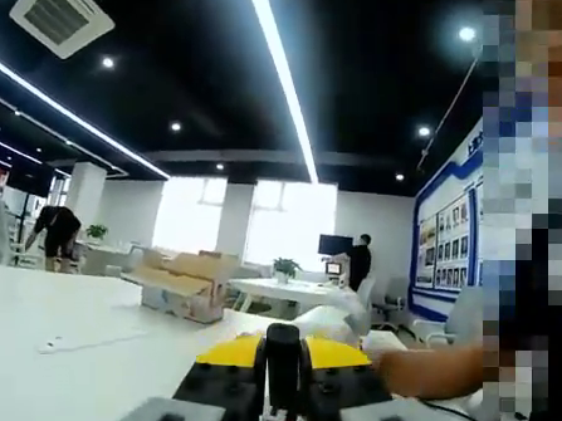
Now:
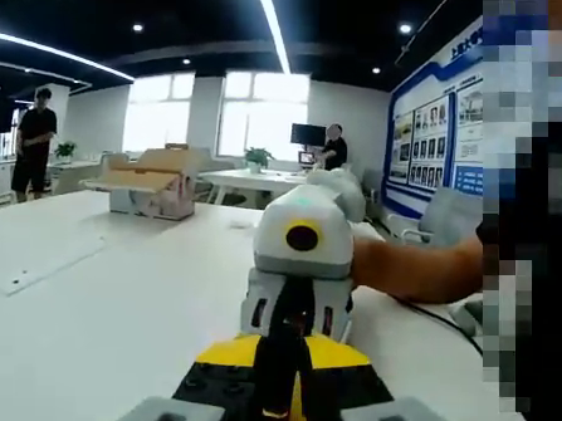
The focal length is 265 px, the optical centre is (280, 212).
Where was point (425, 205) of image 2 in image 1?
[451, 307]
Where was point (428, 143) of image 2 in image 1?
[451, 245]
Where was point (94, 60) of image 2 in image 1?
[132, 150]
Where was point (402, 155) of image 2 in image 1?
[428, 259]
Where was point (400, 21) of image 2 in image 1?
[418, 124]
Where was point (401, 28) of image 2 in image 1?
[420, 131]
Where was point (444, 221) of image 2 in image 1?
[469, 321]
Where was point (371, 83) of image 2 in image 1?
[396, 190]
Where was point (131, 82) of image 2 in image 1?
[165, 179]
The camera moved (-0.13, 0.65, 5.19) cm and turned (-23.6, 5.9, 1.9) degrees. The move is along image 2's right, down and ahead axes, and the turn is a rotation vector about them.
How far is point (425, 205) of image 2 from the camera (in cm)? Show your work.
In image 1: (451, 307)
Lens distortion: too large to triangulate
Estimated depth ≈ 276.8 cm
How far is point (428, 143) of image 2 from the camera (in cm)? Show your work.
In image 1: (451, 245)
Lens distortion: too large to triangulate
Estimated depth ≈ 281.0 cm
